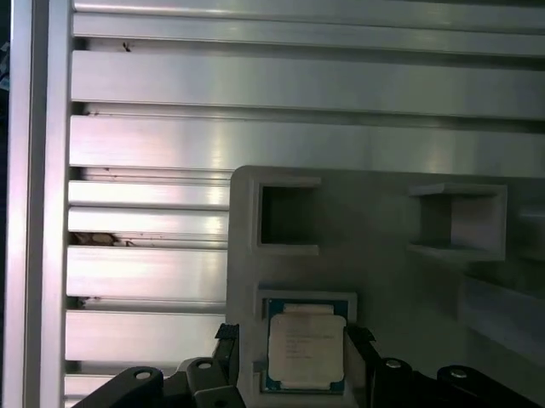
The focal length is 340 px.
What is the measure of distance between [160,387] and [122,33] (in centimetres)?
20.1

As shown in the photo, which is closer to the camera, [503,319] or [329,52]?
[503,319]

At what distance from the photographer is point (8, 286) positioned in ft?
0.66

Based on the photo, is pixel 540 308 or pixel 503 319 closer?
pixel 540 308

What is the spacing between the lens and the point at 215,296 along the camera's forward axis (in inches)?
8.12

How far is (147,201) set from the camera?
206 millimetres

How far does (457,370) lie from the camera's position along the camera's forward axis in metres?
0.10

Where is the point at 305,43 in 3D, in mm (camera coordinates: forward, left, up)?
(207, -20, 102)

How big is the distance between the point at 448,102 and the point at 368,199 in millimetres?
81

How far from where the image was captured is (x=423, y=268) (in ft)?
0.67

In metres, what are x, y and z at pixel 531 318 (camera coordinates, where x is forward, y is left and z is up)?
(0.151, -0.118, -0.050)

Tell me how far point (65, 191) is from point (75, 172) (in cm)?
1.3

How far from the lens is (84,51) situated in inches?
8.01

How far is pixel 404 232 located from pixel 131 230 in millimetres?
166

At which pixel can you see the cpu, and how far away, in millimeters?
(305, 344), 187 millimeters

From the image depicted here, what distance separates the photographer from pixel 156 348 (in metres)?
0.21

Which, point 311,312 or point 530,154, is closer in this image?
point 311,312

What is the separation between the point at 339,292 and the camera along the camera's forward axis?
192 millimetres
